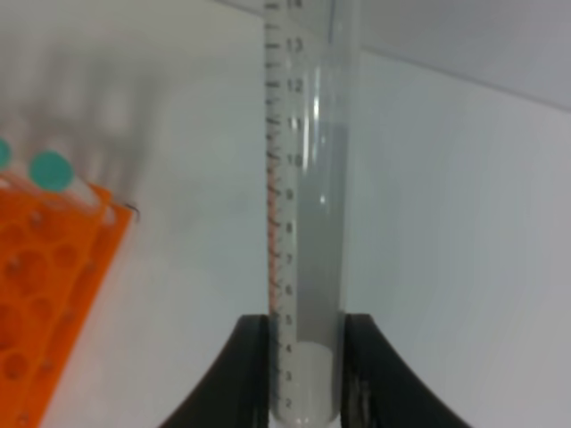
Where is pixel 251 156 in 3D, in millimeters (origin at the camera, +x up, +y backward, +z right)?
(48, -426, -26)

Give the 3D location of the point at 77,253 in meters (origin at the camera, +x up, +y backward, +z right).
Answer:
(-0.024, -0.358, -0.136)

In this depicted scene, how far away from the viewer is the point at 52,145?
0.422 m

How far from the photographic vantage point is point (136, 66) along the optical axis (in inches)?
17.42

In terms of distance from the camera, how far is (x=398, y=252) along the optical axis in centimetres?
40.9

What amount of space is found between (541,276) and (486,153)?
0.339 ft

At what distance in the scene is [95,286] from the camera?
1.264 feet

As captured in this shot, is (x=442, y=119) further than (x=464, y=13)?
Yes

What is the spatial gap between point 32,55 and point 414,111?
0.313m

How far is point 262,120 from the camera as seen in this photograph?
1.425 ft

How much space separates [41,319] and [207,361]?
11.15 inches

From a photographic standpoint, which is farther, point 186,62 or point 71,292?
point 186,62

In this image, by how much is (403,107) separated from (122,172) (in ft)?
0.756

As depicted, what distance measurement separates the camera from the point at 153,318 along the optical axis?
15.42 inches

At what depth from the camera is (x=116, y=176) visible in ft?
1.370

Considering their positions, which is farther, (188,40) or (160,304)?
(188,40)

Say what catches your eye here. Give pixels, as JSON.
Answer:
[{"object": "clear graduated test tube", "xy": [308, 223]}]

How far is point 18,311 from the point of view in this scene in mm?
339
